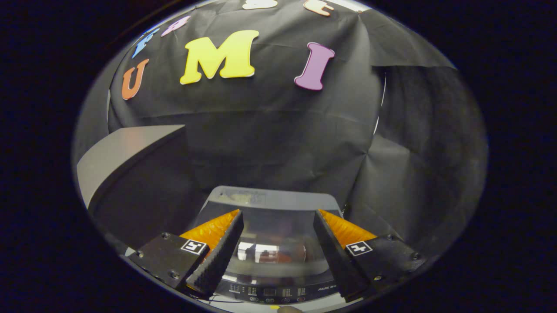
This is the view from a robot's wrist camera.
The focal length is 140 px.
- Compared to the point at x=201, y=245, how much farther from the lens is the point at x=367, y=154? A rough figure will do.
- About 0.53 meters
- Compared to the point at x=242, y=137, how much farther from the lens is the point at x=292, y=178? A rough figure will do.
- About 0.19 meters
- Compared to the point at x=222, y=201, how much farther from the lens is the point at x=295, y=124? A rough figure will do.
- About 0.34 meters
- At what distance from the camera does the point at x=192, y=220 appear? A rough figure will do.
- About 0.28 meters
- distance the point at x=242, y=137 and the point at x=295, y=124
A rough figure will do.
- About 0.27 meters
